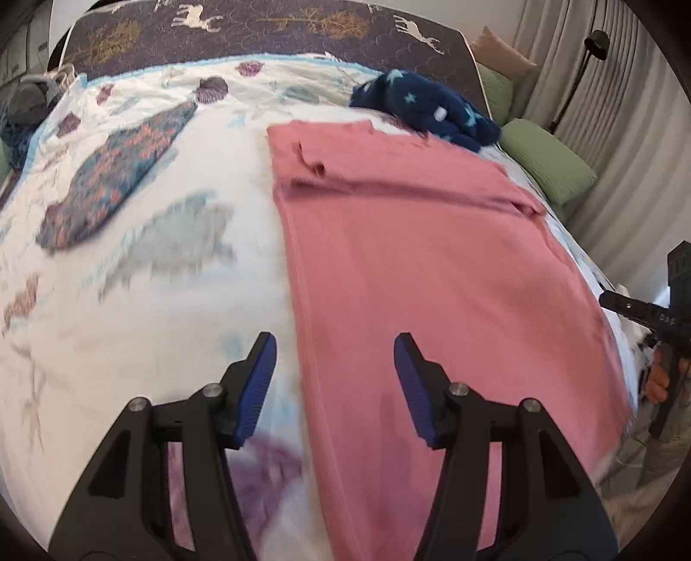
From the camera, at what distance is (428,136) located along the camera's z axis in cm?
38.8

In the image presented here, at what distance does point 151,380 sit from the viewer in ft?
0.367

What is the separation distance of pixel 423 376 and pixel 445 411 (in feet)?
0.055

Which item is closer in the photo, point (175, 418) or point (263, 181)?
point (175, 418)

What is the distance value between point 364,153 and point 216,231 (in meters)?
0.200

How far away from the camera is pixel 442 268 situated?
0.193 meters

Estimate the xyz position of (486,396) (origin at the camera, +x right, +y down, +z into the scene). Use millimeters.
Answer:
(93, 76, 131)

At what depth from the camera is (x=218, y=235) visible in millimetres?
183

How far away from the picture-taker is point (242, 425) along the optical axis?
67mm

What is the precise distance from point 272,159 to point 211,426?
0.254m

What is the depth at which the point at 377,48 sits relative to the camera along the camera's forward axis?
761 mm

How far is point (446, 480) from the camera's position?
1.67 inches

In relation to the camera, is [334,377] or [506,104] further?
[506,104]

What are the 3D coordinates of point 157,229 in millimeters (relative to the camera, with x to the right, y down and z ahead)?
(-147, -37, 185)

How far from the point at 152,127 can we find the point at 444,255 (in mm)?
475

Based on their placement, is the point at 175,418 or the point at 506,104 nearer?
the point at 175,418

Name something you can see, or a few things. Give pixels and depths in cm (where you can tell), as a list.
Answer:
- dark deer-print blanket (258, 30)
- folded floral garment (116, 177): 23.0 cm
- sea-print bedspread (143, 276): 15.5 cm
- dark blue star-print fleece (427, 108): 37.9 cm
- pink knit shirt (432, 268): 19.1 cm

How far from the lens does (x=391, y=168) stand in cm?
27.5
